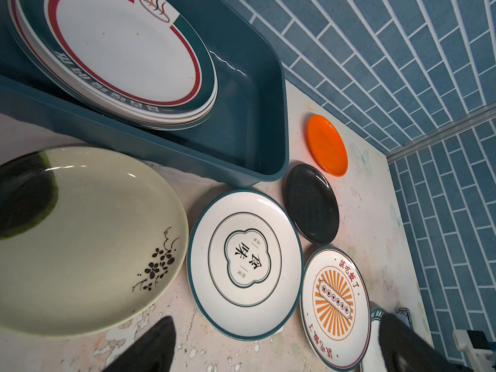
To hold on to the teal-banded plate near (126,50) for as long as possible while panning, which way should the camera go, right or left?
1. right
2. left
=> 2
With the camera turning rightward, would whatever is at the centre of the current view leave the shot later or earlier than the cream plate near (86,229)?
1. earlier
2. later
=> 2
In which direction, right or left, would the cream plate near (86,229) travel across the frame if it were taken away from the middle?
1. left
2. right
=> 1
